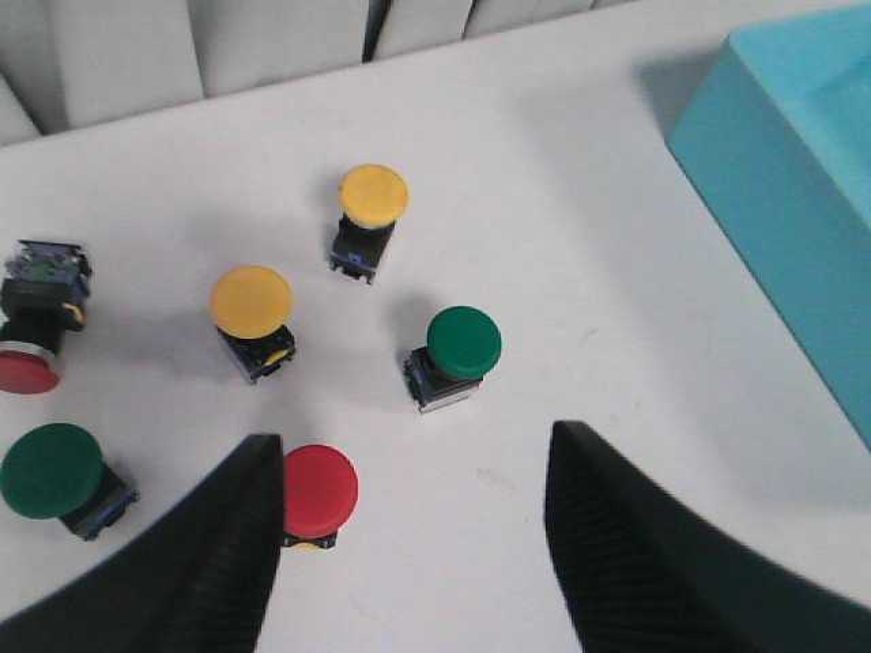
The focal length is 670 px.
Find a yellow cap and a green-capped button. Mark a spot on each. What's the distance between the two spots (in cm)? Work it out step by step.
Yellow cap: at (252, 298), depth ≈ 33.0 cm
Green-capped button: at (464, 340), depth ≈ 34.1 cm
Offset across the image ≈ 10.8 cm
Depth offset = 34.1 - 33.0 = 1.1 cm
Total distance = sqrt(offset across the image^2 + depth offset^2) = sqrt(10.8^2 + 1.1^2) = 10.9 cm
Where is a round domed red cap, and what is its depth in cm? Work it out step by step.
Position in the image: (319, 472)
Opposite edges: (321, 445), (321, 536)
Size in the image = 536 - 445 = 91 px
Physical size ≈ 3.9 cm
Distance from the camera = focal length * physical size / size in the image = 670 * 3.9 / 91 = 28.7 cm
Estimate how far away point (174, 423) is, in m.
0.373
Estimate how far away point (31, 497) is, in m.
0.279
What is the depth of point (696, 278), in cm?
47.0
